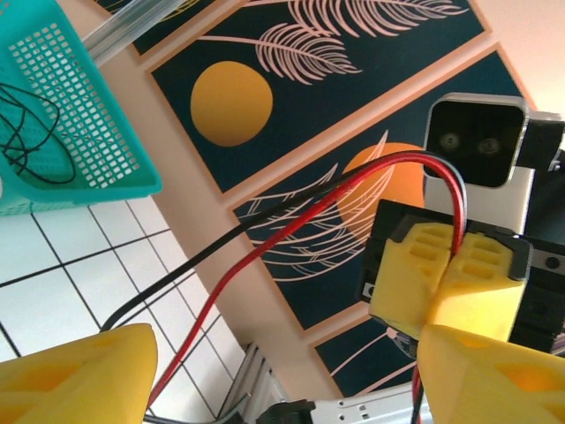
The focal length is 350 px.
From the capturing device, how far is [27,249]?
386 mm

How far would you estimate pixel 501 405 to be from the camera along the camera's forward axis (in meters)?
0.061

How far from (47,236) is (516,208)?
0.473 meters

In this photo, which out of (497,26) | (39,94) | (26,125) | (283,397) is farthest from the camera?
(283,397)

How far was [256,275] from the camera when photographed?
0.772m

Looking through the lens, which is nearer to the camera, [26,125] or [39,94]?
[26,125]

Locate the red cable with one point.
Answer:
(265,243)

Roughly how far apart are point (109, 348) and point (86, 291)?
16.33 inches

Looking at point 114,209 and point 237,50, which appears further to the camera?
point 237,50

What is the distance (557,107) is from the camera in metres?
0.653

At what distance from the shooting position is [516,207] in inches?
7.24

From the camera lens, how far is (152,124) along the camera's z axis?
2.527ft

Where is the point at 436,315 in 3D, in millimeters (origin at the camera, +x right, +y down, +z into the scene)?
(53, 35, 119)

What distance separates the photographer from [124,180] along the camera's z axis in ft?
1.711

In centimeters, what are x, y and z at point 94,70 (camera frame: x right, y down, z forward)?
(-28.2, -21.7, 52.2)

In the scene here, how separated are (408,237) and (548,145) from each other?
83mm

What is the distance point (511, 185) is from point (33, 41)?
25.24 inches

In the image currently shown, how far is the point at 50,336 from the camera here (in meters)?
0.357
